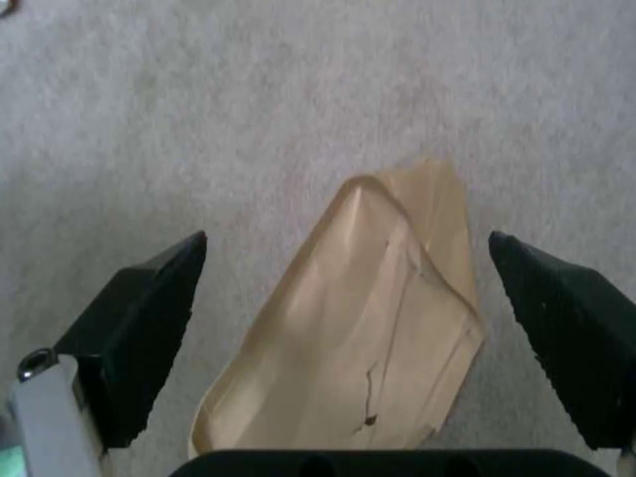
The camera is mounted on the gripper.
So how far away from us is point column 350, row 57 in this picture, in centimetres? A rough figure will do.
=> Roughly 26 centimetres.
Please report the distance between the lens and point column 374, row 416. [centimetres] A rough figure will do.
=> Roughly 17 centimetres.
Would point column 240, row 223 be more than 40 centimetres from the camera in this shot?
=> No.
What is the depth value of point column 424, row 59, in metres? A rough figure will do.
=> Roughly 0.25 metres.
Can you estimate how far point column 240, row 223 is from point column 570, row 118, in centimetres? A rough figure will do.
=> Roughly 23 centimetres.
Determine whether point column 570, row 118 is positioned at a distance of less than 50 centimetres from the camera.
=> Yes.
